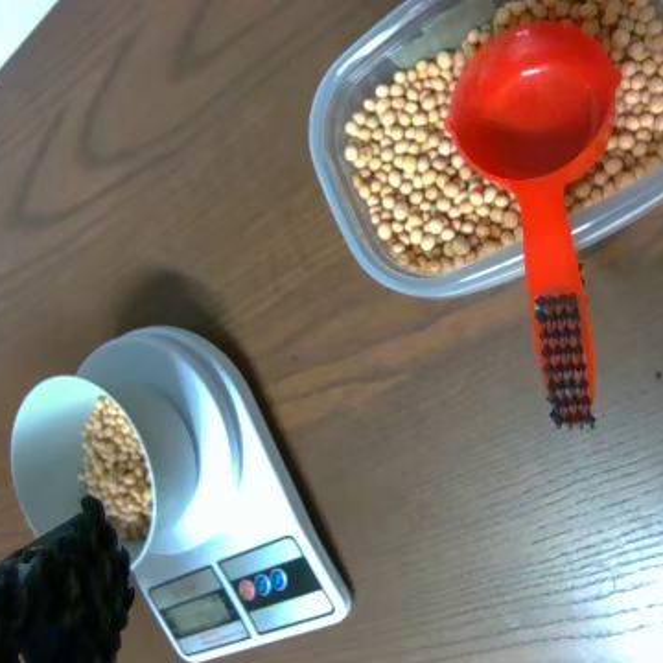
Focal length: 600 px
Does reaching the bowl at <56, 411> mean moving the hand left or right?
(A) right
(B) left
B

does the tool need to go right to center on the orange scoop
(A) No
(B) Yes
B

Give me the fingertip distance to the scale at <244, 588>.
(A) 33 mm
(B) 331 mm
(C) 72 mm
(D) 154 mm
B

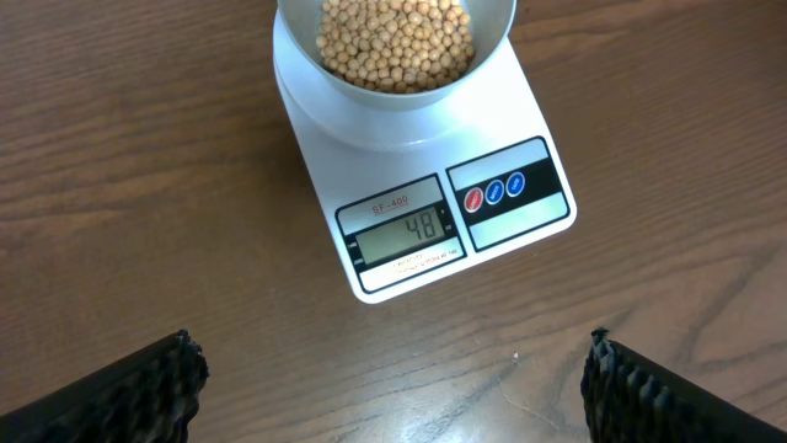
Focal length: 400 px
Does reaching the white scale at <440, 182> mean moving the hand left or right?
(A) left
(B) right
B

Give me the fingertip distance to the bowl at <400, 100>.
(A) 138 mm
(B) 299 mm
A

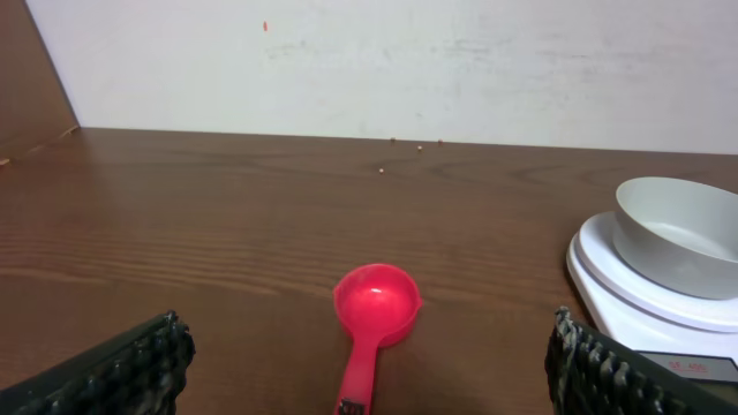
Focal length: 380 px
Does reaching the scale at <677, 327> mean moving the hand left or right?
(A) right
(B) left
A

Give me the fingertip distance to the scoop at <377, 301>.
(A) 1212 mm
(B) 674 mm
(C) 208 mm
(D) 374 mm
C

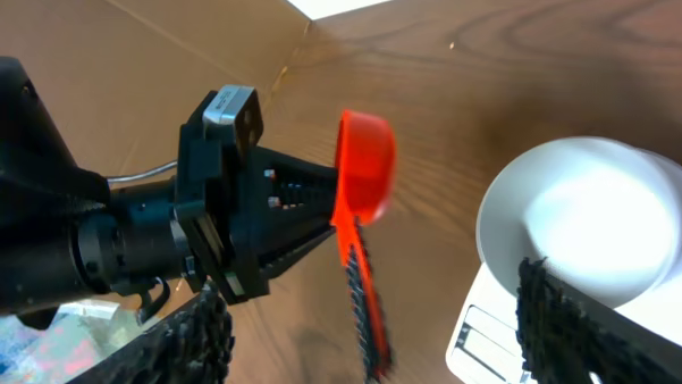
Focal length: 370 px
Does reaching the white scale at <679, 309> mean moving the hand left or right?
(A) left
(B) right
B

